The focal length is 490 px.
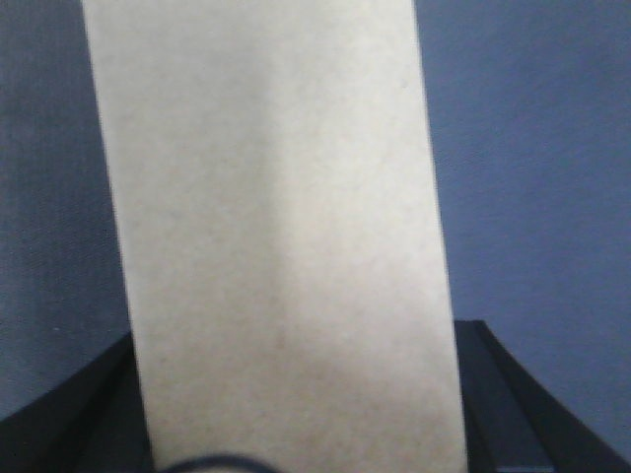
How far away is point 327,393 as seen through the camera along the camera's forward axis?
8.1 cm

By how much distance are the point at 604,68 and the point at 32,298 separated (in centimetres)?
37.2

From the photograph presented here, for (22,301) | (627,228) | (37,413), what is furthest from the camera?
(627,228)

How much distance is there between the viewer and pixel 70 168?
26.7 centimetres

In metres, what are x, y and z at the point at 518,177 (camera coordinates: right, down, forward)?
(0.135, -0.025, 0.307)

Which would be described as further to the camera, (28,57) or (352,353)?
(28,57)

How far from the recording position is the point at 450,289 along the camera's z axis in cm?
26.4

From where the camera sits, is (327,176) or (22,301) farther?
(22,301)

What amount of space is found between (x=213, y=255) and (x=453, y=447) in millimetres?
51

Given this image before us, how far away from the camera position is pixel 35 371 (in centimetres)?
26.1

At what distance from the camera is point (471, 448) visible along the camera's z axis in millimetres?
80

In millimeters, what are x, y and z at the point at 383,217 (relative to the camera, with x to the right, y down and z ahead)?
(13, 0, 81)

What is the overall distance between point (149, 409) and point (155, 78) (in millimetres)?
54

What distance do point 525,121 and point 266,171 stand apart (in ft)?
0.908

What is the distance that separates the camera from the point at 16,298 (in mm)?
261

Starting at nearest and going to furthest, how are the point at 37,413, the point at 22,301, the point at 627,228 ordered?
the point at 37,413
the point at 22,301
the point at 627,228

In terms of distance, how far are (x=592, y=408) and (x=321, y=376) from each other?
30.0 cm

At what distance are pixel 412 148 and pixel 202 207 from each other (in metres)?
0.036

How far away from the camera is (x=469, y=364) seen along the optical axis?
0.093m

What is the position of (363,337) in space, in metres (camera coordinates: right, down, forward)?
(0.010, 0.020, 0.081)

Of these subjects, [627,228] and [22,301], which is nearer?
[22,301]

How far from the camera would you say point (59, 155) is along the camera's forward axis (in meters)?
0.267

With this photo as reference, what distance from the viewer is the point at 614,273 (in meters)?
0.312
